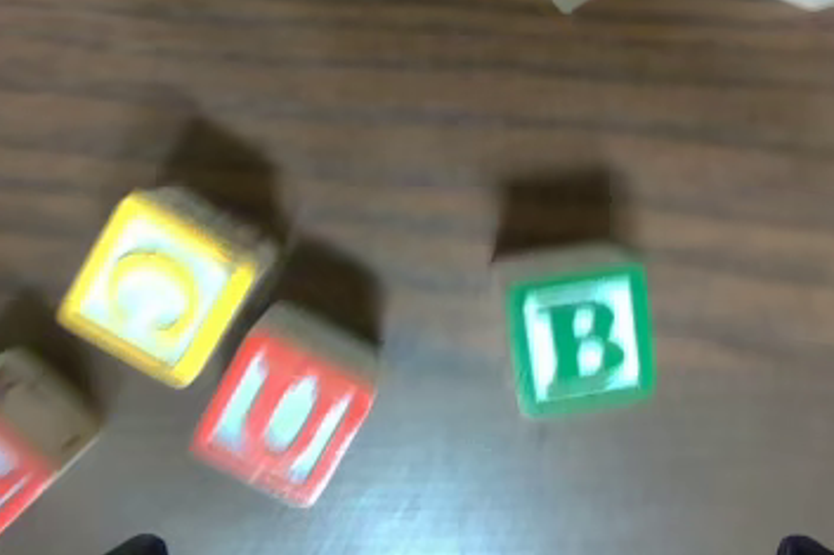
<question>I'm about to grab the red-faced cube near (294, 402). How wide is it?</question>
<answer>Approx. 29 millimetres.</answer>
<question>Find the distance between the green cube near (577, 289) and the camera.</question>
<answer>Approx. 160 millimetres.</answer>
<question>What's the range from the camera to the red-faced cube near (294, 402)?</question>
<answer>Approx. 161 millimetres.</answer>
